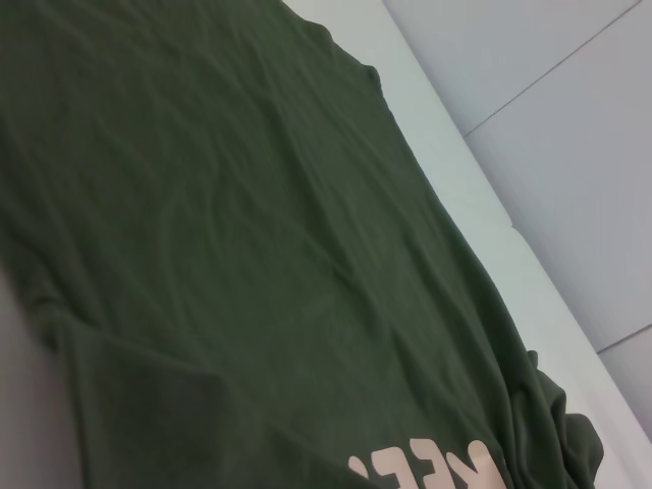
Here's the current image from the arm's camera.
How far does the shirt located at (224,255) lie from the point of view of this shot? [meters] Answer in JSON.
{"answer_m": 0.315}
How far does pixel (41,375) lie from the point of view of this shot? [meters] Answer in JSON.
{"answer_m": 0.202}
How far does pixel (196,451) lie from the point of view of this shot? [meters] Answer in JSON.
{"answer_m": 0.230}
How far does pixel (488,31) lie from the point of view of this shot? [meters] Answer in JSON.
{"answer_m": 1.019}
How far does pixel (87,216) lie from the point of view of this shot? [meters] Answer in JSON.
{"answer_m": 0.257}
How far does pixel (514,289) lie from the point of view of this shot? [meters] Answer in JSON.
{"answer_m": 0.711}
